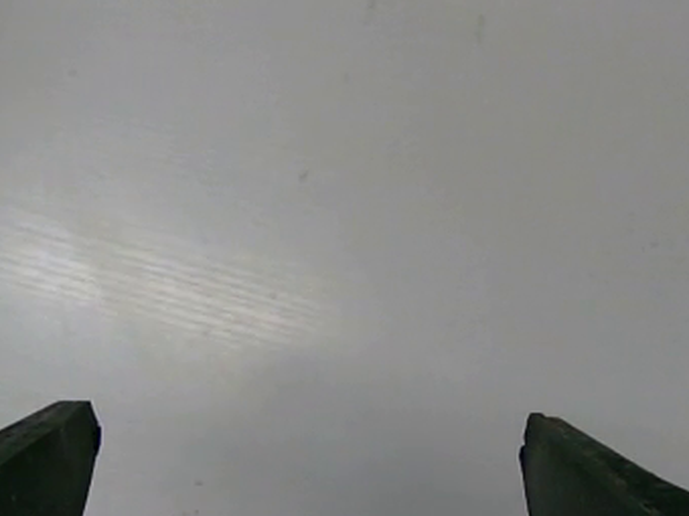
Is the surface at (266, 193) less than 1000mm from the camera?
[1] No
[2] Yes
2
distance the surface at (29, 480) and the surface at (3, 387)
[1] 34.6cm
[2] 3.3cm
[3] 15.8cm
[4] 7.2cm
1
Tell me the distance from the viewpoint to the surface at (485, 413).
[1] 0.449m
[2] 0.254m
1
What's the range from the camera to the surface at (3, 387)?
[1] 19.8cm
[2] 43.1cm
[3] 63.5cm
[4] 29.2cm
2
